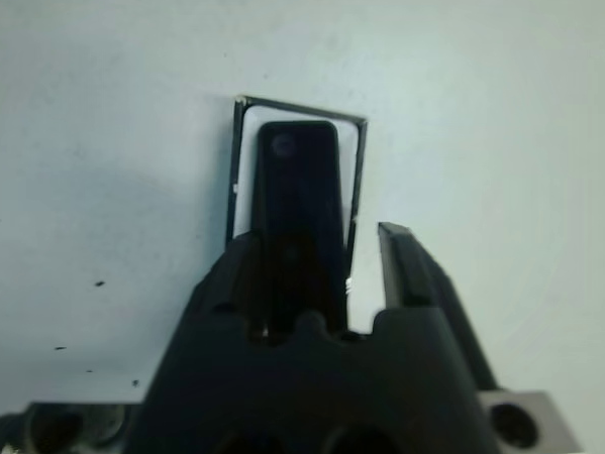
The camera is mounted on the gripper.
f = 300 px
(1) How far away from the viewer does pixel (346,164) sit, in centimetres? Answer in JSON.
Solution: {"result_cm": 11.6}
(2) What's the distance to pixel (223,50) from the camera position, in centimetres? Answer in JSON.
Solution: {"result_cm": 12.5}
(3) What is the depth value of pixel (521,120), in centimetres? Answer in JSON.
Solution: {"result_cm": 15.8}
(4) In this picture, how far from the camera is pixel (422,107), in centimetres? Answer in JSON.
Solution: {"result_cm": 14.4}
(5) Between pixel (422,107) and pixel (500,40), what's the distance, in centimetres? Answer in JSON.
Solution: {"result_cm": 5.8}
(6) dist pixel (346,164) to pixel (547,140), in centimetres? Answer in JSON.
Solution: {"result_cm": 13.2}
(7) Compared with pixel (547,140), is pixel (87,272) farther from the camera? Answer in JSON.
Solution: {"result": false}
